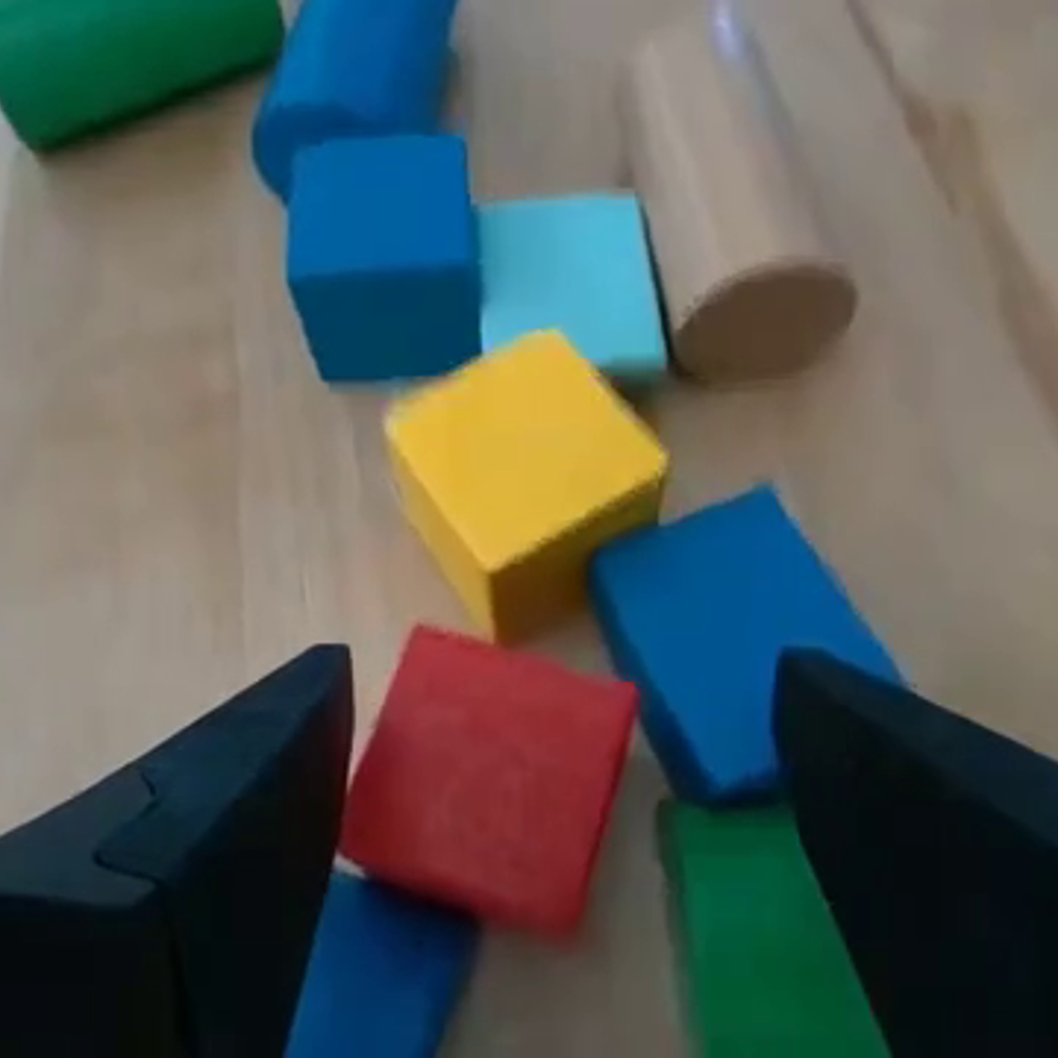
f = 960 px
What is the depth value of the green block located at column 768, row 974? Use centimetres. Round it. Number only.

11

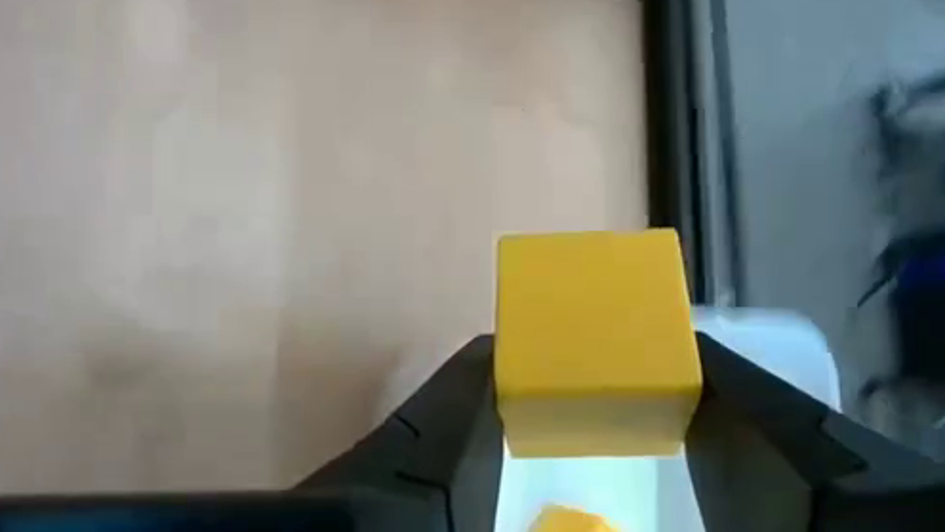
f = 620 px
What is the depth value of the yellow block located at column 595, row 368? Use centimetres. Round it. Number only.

9

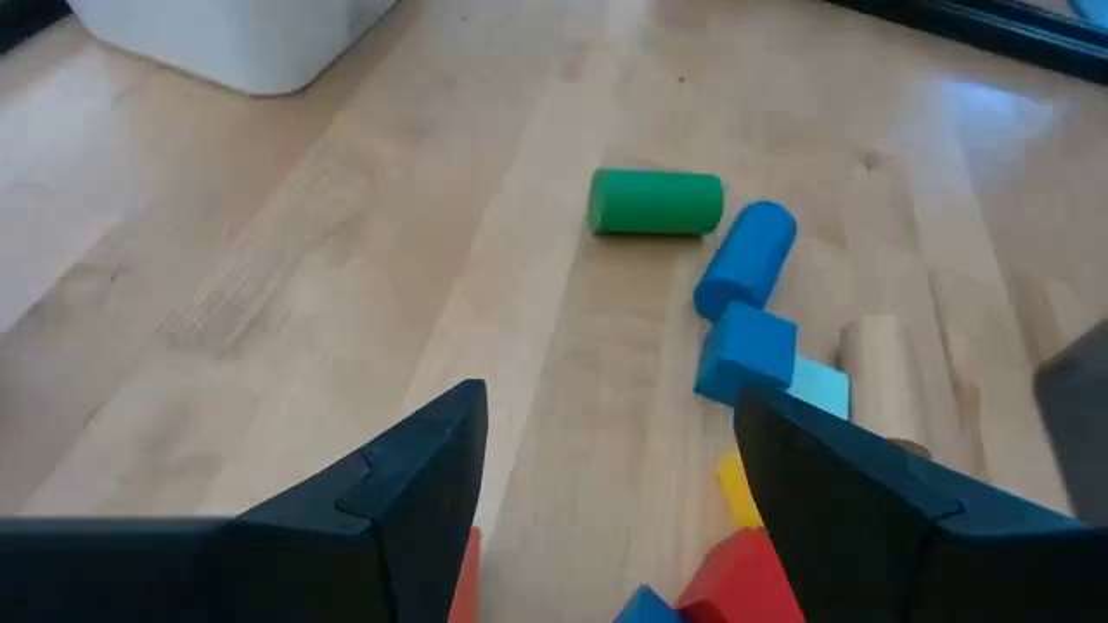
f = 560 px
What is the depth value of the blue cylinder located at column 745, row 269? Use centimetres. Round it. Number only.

24

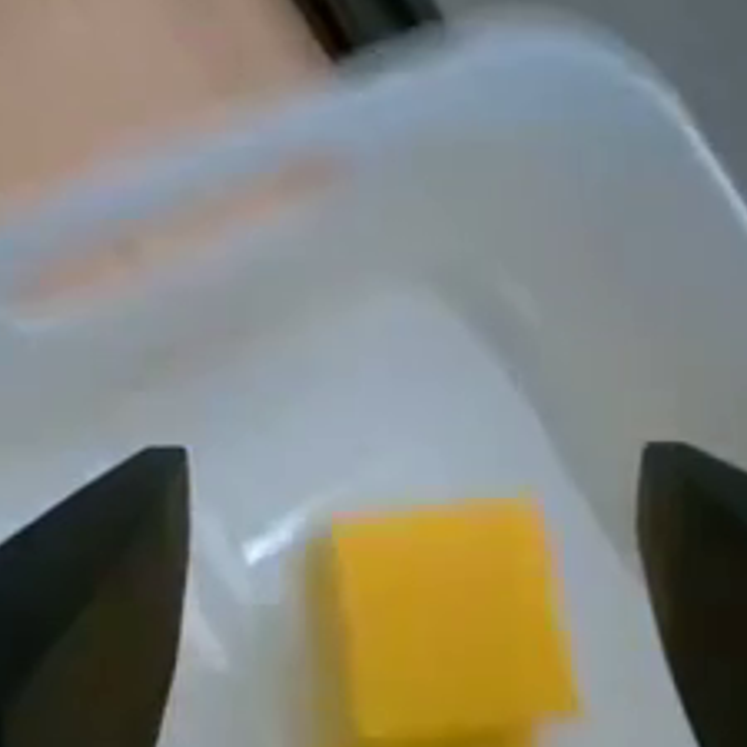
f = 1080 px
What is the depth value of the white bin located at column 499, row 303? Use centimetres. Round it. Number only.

22

